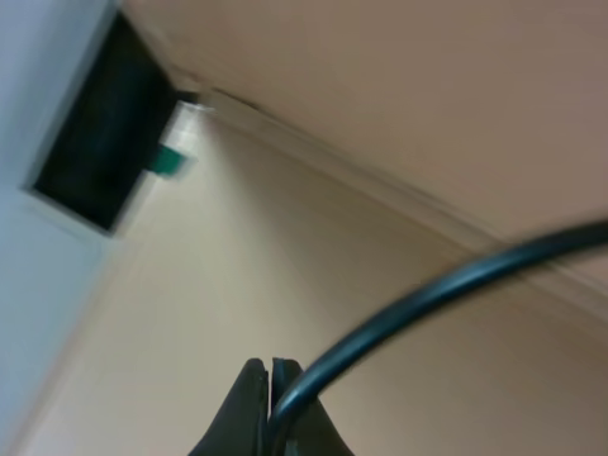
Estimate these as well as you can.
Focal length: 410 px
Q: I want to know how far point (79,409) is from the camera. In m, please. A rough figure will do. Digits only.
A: 0.58
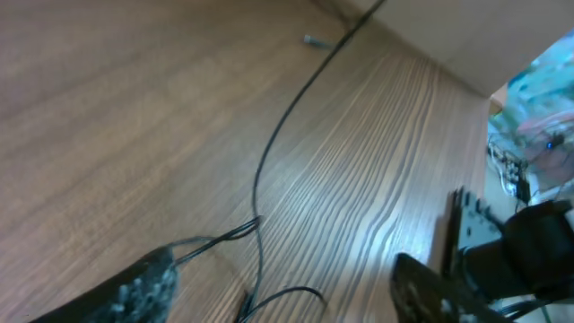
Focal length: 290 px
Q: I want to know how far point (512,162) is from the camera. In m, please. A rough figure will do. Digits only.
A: 2.09
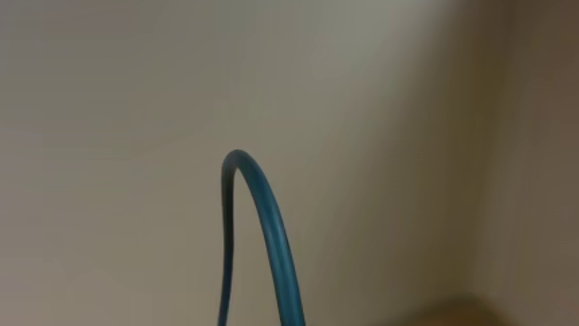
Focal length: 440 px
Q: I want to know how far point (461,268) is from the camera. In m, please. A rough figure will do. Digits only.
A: 0.85
